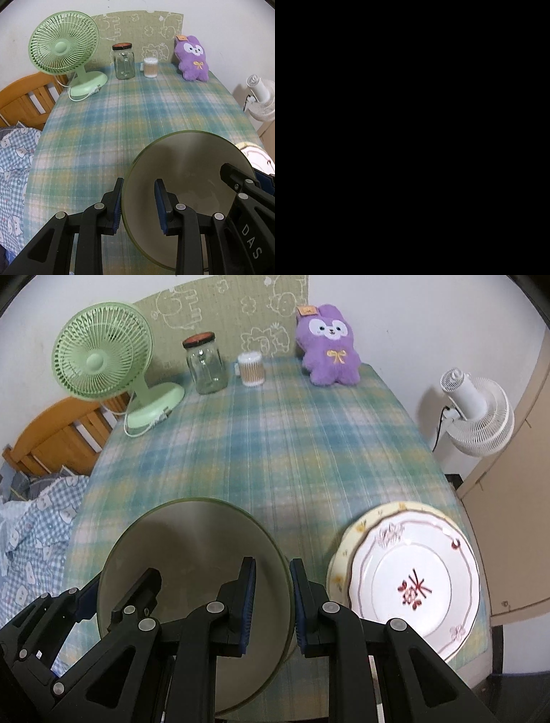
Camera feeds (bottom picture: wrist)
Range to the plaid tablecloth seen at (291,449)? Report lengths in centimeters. 34.6 cm
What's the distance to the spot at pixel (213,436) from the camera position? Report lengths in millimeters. 377 mm
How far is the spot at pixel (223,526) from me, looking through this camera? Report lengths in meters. 0.131 m
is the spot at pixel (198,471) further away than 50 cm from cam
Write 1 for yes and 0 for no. 0
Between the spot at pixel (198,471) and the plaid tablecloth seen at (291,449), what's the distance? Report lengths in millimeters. 152 mm
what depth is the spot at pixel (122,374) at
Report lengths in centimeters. 28.5 cm
